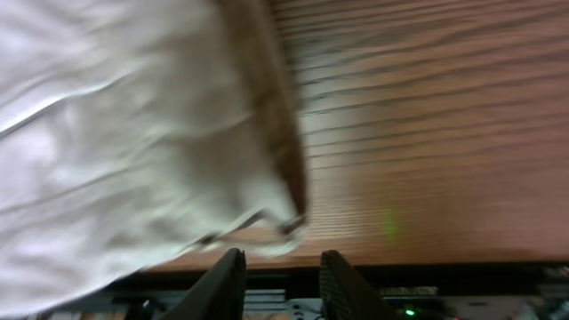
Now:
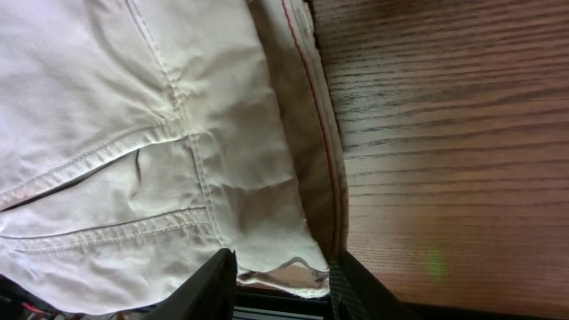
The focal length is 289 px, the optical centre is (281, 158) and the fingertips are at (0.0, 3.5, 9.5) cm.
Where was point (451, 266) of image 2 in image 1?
[401, 223]
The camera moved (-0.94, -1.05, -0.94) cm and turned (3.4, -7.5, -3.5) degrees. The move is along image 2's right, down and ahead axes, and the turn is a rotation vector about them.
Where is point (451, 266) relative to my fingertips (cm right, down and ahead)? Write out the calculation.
In image 1: (401, 223)
Lens distortion: small
Corrected for the turn = (401, 223) rotated by (-3.4, 7.5, 3.5) degrees = (445, 255)
Parallax in y = 255 − 266 = -11 px
Pixels from centre = 255 − 158 = 97 px
Depth = (focal length × move down − pixels from centre × move ahead) / parallax = (289 × (-1.05) − 97 × (-0.94)) / (-11) = (-303.45 − (-91.18)) / (-11) = -212.27 / (-11) = 19.3 cm
Right of the camera = (x − centre x) × depth / focal length = (451 − 281) × 19.3 / 289 = 11.4 cm
Down from the camera = (y − centre y) × depth / focal length = (266 − 158) × 19.3 / 289 = 7.2 cm
Offset = (right, down, depth) − fingertips = (11.4, 7.2, 19.3) − (0.0, 3.5, 9.5) = (11.4, 3.7, 9.8) cm
If I closed now, would that point be between the fingertips? no
